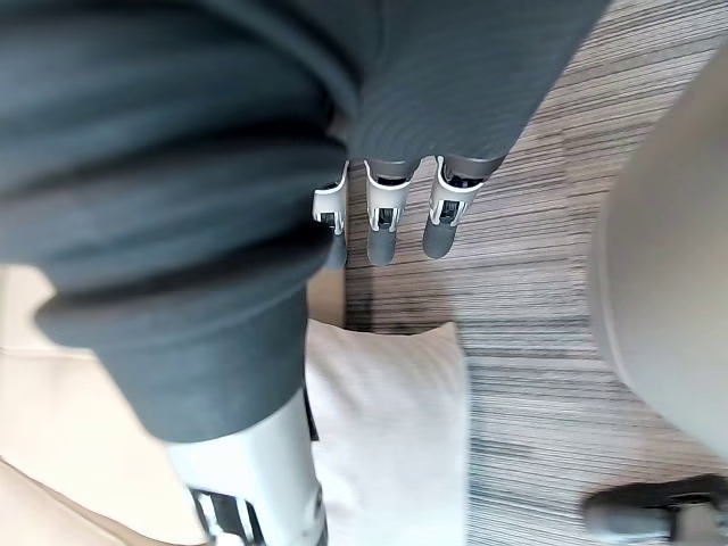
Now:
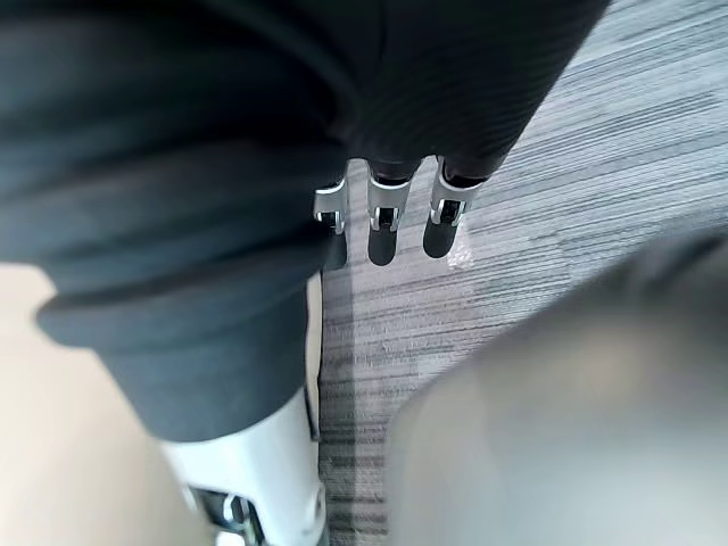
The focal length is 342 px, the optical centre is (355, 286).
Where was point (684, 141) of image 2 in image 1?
[684, 47]
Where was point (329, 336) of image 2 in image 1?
[351, 219]
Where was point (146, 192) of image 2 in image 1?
on the gripper
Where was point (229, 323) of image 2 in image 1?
on the gripper
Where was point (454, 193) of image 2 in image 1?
on the gripper
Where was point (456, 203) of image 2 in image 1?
on the gripper
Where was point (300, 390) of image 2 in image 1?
on the gripper
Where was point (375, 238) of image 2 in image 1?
on the gripper
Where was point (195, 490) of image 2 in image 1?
on the gripper
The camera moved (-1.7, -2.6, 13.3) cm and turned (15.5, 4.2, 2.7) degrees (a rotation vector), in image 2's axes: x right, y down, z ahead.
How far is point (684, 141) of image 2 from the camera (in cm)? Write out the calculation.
In image 1: (684, 47)
Lens distortion: too large to triangulate
Depth ~ 43.8 cm
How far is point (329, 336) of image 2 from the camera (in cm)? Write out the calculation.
In image 1: (351, 219)
Lens distortion: small
Without the rotation = (351, 219) rotated by (-15.5, -4.2, -2.7) degrees = (325, 313)
Shift in y = 313 - 336 = -23 px
Pixels from centre = 313 - 286 = 27 px
Depth = (focal length * move down - pixels from centre * move ahead) / shift = (342 * (-2.6) - 27 * 13.3) / (-23) = (-889.2 - 359.1) / (-23) = -1248.3 / (-23) = 54.3 cm
